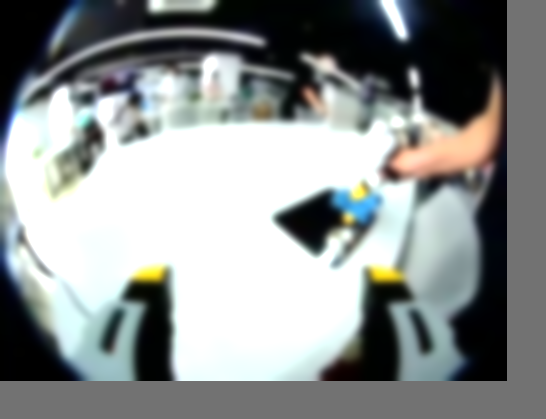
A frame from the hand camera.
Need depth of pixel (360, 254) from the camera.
26.4 centimeters
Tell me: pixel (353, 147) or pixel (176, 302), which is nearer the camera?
Pixel (176, 302)
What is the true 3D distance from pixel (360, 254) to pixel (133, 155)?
88.7 centimeters
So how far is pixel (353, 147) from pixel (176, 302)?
111.0 centimeters
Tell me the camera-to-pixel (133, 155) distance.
58.3 centimeters
